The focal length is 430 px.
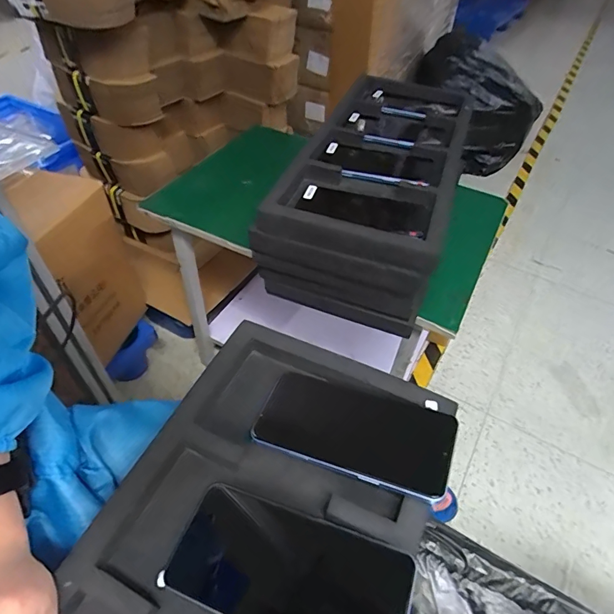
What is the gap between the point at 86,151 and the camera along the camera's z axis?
1116 mm

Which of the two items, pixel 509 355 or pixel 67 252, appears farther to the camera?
pixel 509 355

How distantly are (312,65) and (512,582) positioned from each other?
1651mm

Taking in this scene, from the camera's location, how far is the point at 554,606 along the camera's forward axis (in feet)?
1.01

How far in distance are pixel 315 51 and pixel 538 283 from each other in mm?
1115

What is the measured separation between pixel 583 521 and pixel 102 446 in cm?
98.2

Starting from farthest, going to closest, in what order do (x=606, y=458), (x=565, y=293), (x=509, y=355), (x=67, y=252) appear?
(x=565, y=293)
(x=509, y=355)
(x=606, y=458)
(x=67, y=252)

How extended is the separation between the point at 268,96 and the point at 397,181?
24.53 inches

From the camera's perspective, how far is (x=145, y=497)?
325 millimetres

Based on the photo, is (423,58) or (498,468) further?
(423,58)

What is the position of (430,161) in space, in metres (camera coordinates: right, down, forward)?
(0.184, -0.217, 0.636)

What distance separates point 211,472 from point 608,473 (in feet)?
3.35

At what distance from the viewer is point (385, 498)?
13.62 inches

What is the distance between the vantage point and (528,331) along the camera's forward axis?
1259mm

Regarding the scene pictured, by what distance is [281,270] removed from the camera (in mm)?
583

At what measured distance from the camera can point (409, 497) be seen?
322 millimetres

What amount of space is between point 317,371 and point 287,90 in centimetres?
97.4

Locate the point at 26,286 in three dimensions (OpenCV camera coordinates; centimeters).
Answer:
(-25.2, -1.9, 38.4)

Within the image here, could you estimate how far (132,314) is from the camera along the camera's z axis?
1049 millimetres

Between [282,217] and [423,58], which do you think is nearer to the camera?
[282,217]

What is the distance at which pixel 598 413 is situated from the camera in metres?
1.10

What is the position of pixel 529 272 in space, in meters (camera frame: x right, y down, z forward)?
(0.735, -0.114, 1.409)

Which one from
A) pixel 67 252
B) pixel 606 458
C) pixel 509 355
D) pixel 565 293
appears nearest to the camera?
pixel 67 252
